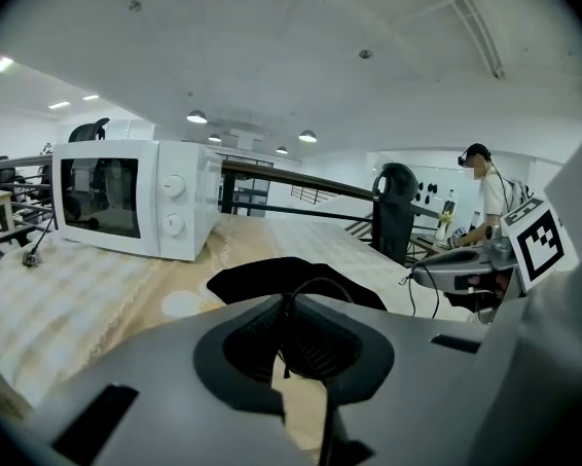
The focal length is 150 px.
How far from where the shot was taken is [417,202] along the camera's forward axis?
12.256 feet

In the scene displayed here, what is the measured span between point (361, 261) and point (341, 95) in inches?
154.66

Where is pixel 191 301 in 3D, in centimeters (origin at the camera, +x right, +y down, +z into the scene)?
(-16.4, 11.8, 22.4)

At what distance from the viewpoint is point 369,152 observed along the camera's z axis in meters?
3.58

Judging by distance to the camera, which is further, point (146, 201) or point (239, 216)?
point (239, 216)

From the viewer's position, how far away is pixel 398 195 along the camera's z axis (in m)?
0.55

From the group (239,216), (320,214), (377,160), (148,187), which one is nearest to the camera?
(148,187)

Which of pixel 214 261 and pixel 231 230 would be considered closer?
pixel 214 261

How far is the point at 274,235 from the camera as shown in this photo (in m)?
0.59

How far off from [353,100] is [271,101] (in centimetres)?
203.8

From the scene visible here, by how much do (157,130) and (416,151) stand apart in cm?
706.1

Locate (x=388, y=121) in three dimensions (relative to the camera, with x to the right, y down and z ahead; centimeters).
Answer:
(217.1, -240.5, 260.2)

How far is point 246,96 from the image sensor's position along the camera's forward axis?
3.00 m

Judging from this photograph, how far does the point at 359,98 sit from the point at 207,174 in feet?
13.31

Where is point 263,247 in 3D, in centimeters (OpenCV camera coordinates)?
(-8.4, 4.5, 47.5)

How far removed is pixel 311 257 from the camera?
47.6 cm

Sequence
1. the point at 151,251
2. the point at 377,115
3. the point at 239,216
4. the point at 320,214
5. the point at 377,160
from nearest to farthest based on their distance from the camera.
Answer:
the point at 151,251 < the point at 239,216 < the point at 320,214 < the point at 377,115 < the point at 377,160

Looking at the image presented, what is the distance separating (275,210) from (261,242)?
0.47 meters

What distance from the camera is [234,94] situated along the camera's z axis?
113.54 inches

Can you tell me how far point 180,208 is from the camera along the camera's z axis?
251mm

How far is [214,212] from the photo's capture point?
1.556ft

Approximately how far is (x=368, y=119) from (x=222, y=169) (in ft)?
13.19

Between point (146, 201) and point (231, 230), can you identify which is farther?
point (231, 230)
